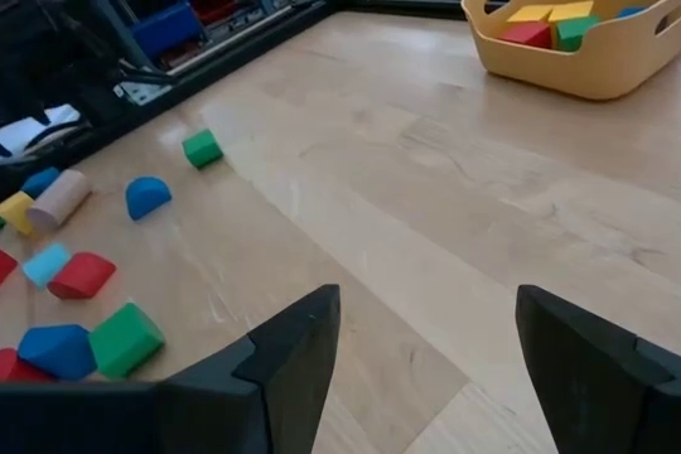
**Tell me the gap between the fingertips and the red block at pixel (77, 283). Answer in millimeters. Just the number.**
304

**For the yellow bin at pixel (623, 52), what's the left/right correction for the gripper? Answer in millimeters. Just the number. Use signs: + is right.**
134

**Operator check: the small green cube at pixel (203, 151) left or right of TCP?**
left

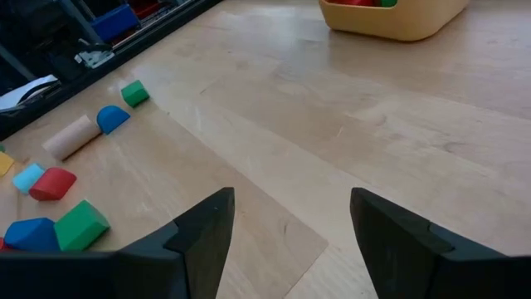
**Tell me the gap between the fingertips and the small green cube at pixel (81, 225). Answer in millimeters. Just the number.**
190

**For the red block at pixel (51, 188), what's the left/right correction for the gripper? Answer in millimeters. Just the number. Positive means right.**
-236

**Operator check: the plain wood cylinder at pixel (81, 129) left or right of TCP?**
left

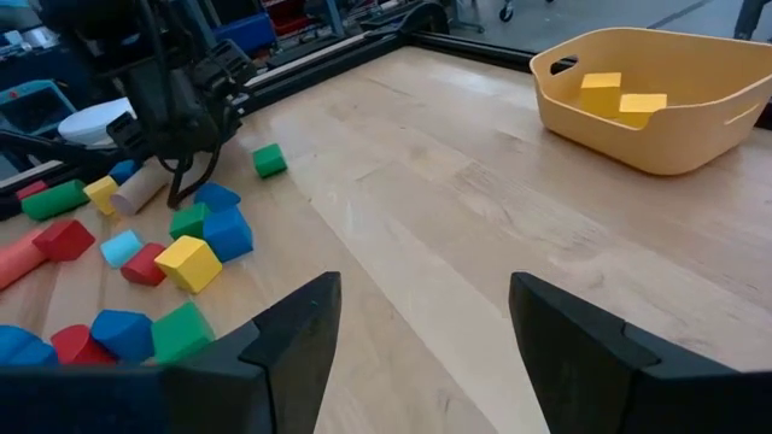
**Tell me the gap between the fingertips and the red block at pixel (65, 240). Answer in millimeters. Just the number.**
418

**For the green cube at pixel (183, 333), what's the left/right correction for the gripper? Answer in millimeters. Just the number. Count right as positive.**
-137

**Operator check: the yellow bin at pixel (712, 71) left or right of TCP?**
right

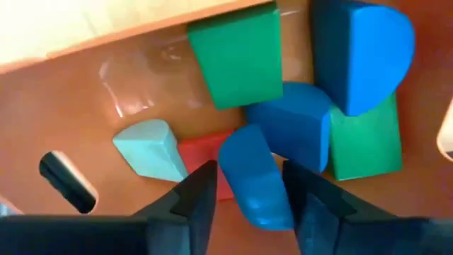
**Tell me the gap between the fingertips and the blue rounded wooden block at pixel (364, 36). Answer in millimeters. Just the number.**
69

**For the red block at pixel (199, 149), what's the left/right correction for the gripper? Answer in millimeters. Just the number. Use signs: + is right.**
-26

